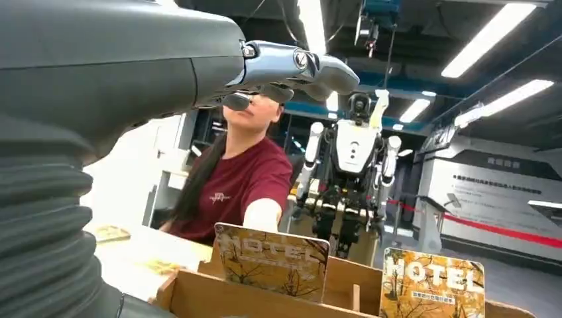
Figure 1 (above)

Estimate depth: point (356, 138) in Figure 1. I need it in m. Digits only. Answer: 2.0
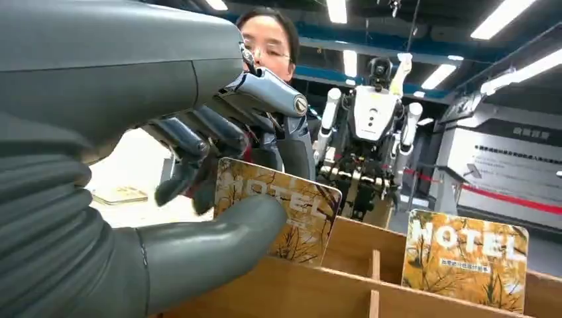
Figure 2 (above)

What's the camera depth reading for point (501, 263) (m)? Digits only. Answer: 0.1
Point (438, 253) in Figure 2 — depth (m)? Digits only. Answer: 0.1
